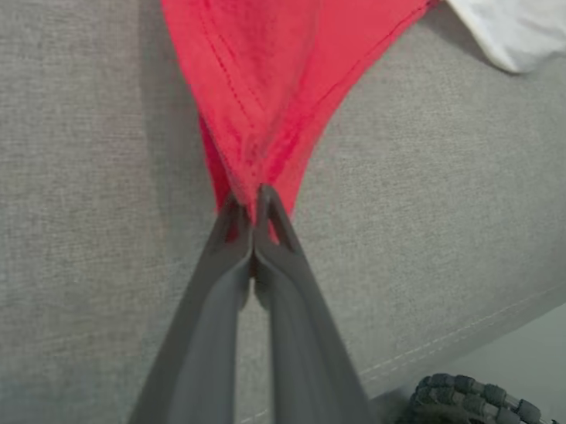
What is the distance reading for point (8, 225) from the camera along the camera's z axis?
105mm

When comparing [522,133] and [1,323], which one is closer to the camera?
[1,323]

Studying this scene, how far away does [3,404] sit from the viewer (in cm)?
10.0

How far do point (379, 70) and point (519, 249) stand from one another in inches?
5.22

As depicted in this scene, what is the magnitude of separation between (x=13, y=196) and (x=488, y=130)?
0.797ft

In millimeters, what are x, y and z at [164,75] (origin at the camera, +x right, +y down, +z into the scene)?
(-45, -52, 137)

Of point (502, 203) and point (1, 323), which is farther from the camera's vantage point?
point (502, 203)

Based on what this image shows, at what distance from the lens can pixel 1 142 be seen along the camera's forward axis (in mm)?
107

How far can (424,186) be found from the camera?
19.6 cm

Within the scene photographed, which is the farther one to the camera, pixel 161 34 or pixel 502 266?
pixel 502 266

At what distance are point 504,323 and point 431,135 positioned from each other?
0.349 ft

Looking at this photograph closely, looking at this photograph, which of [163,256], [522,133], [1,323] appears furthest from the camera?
[522,133]

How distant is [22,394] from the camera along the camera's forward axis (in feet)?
0.338

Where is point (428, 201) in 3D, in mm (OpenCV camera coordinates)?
(72, -6, 196)

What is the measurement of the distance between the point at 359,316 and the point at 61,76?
147mm

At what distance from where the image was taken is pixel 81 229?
0.115 metres

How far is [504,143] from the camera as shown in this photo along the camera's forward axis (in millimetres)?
238

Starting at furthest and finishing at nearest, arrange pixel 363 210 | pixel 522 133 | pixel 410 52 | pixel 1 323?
pixel 522 133 > pixel 410 52 > pixel 363 210 > pixel 1 323

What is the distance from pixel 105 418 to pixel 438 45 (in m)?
0.247

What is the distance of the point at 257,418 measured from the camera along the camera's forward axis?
0.137 meters

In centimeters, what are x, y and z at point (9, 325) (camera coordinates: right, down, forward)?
(-7.9, 3.3, 10.3)

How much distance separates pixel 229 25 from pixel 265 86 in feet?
0.094

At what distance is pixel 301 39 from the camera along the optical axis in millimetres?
145
